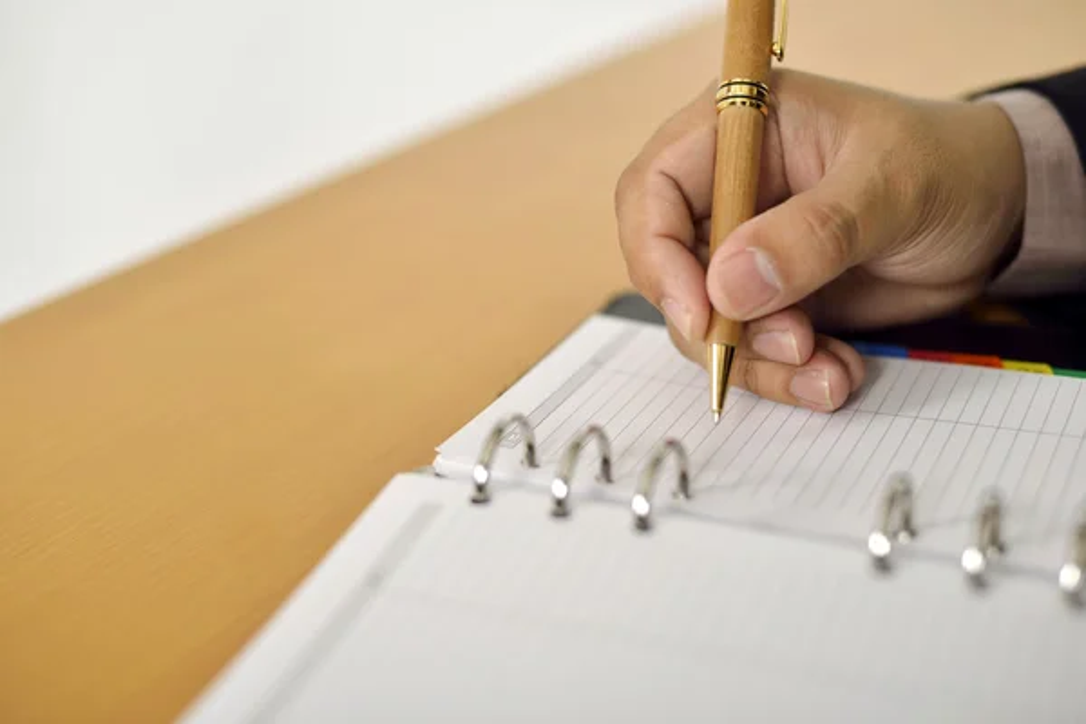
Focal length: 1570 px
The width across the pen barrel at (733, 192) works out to 0.01 m.
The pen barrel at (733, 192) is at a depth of 0.37 m.
